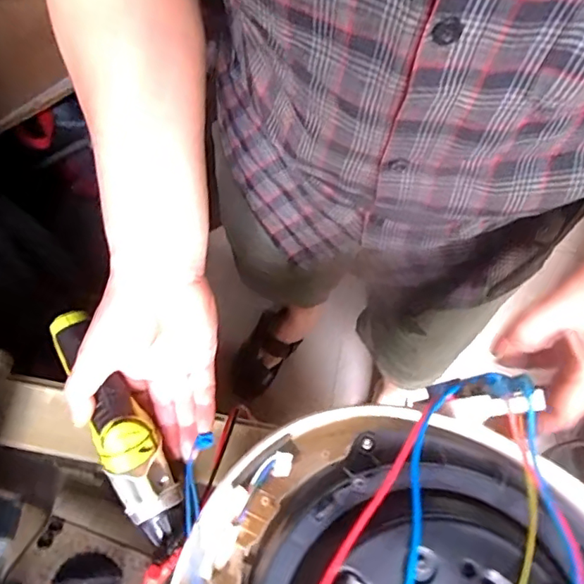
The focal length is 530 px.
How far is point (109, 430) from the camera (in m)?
0.399
